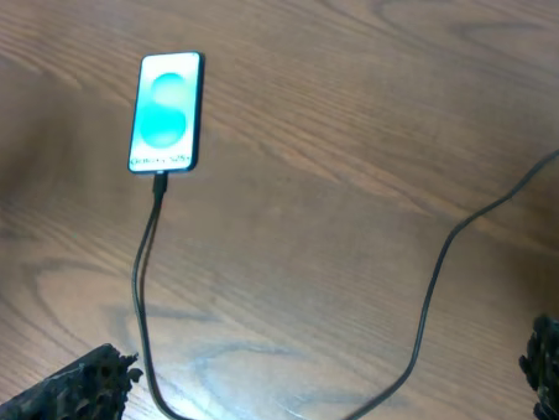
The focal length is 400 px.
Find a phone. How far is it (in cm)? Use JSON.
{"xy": [163, 140], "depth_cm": 45.0}
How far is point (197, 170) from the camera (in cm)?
44.8
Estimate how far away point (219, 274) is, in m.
0.41
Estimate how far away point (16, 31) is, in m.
0.52
